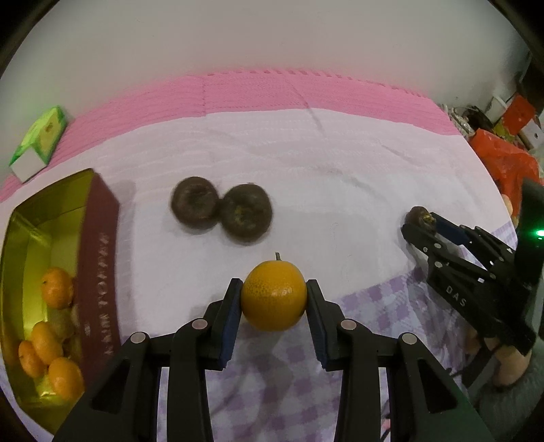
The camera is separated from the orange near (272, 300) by 4 inches.
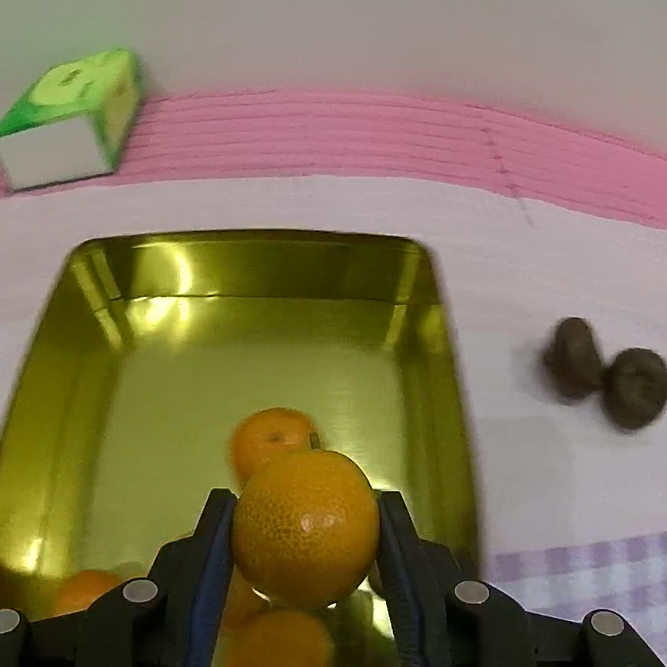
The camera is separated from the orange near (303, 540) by 4 inches.
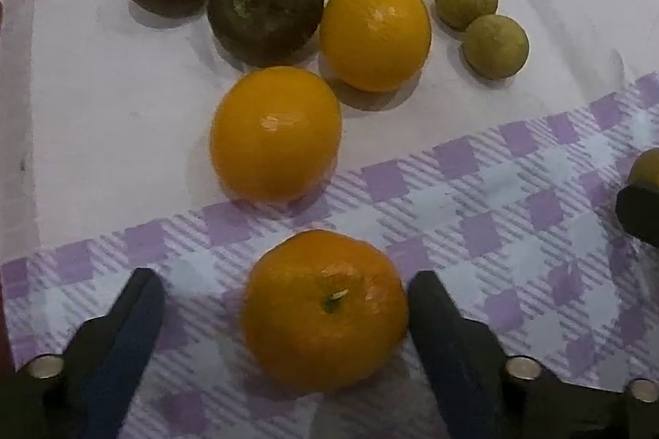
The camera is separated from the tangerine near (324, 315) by 4 inches.
